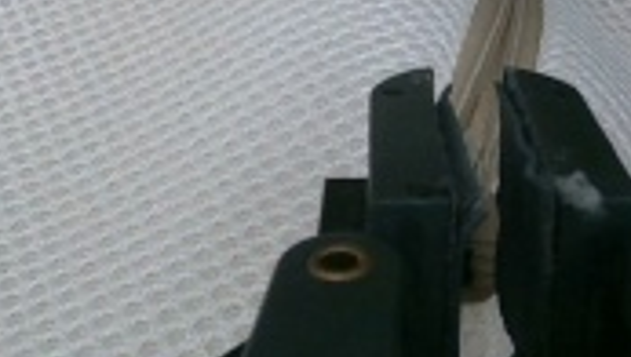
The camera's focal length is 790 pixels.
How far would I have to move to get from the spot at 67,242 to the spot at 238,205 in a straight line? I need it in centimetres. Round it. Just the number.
3
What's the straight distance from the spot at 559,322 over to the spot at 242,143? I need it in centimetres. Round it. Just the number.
10
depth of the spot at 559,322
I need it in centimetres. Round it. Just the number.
8
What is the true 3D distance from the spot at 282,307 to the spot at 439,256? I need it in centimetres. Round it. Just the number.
2
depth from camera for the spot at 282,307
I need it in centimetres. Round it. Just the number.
7
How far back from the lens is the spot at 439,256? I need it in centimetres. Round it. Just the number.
8
